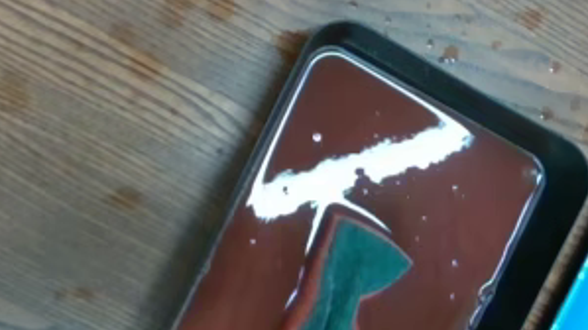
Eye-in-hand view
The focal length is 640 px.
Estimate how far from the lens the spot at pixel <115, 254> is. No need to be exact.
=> 37 cm.
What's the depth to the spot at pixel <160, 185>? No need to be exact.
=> 37 cm.
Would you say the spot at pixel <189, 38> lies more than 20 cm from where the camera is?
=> Yep.
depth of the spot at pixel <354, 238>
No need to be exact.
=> 36 cm.
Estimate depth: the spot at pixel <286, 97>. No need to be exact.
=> 38 cm.
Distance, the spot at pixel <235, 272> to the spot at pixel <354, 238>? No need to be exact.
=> 7 cm.
